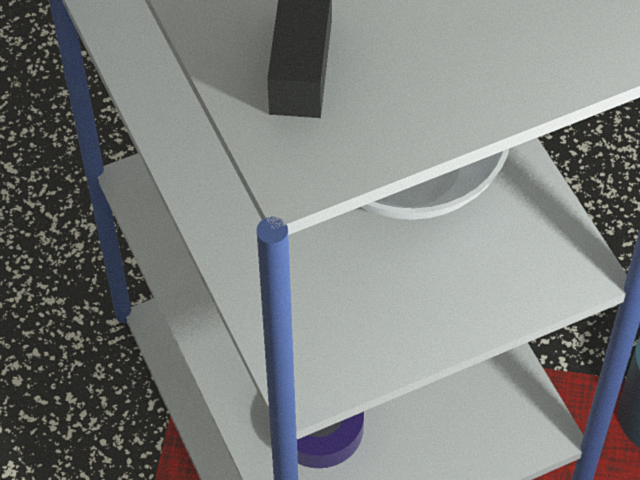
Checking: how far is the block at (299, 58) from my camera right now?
76 centimetres.

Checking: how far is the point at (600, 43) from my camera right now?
80 centimetres.

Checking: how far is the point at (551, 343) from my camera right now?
141 centimetres.

